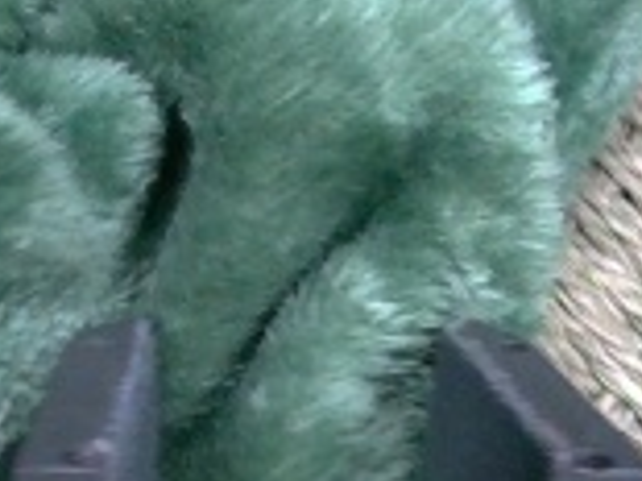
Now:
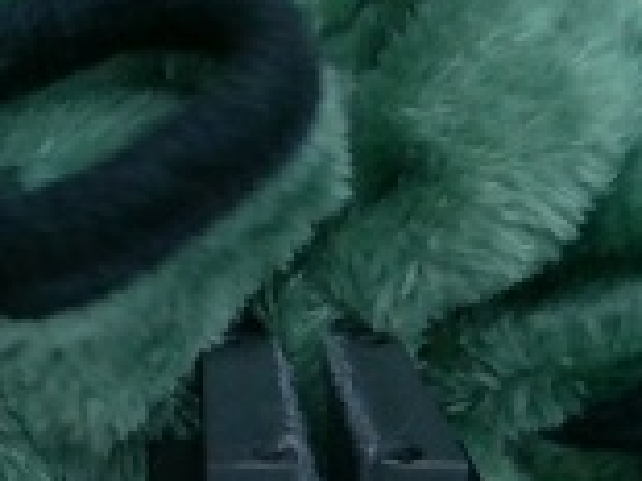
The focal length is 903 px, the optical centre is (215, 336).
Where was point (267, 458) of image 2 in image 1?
on the gripper
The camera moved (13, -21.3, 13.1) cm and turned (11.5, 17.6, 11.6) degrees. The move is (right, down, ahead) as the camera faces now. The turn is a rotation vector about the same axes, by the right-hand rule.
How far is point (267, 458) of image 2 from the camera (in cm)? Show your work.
Same point in image 1: it moves with the camera, so can't triangulate
Depth ~ 8.0 cm
